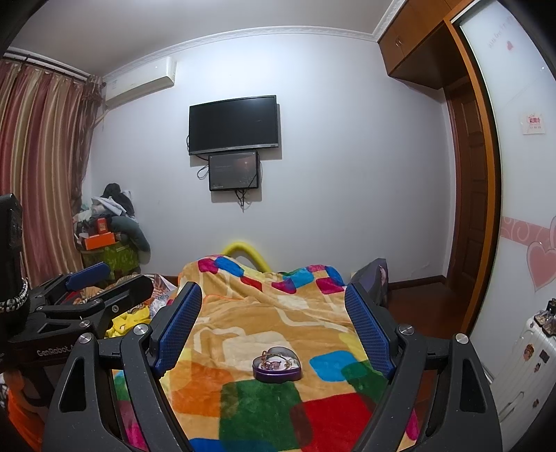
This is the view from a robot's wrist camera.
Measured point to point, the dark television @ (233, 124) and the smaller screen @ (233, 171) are 0.38 m apart.
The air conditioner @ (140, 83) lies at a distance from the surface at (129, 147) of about 0.66 m.
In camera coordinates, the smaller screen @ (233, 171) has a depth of 1.59 m.
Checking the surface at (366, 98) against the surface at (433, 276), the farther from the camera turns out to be the surface at (433, 276).
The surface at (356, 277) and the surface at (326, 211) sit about 0.60 m from each other.
